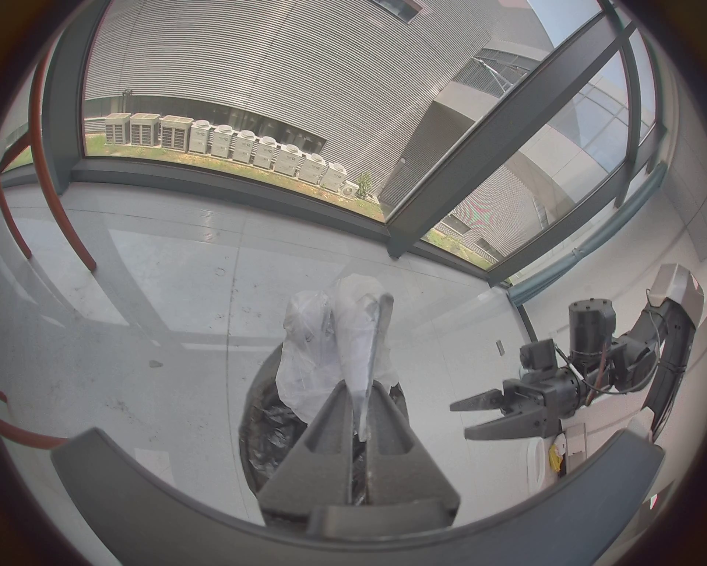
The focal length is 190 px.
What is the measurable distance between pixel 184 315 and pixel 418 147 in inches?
36.14

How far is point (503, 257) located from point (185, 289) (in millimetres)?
2181

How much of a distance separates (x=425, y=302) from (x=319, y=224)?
23.69 inches

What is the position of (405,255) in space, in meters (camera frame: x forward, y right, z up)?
(1.015, 0.286, 0.152)

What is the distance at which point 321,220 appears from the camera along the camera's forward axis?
74.3 cm

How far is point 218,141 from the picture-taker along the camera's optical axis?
445mm

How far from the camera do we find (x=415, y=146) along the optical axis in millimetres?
619

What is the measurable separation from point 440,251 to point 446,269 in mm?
136

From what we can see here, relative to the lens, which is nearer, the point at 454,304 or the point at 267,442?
the point at 267,442

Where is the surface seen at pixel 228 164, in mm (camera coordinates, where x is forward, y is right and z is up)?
(520, -428, 408)

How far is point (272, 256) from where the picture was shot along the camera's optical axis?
562 mm

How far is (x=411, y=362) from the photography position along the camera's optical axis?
2.128 ft

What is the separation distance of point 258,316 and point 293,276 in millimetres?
167

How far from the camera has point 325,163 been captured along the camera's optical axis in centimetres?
62.3

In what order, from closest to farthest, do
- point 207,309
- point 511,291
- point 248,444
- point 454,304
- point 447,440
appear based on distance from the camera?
point 248,444
point 207,309
point 447,440
point 454,304
point 511,291

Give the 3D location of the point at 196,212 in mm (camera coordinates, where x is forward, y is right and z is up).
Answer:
(474, -488, 221)

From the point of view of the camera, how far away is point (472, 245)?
50.37 inches

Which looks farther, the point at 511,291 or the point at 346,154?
the point at 511,291

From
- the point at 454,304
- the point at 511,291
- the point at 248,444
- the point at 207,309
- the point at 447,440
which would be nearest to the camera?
the point at 248,444

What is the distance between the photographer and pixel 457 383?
72.5 centimetres

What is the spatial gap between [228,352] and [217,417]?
5.66 inches

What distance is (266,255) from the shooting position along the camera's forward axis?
1.806 feet

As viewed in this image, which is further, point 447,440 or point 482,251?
point 482,251
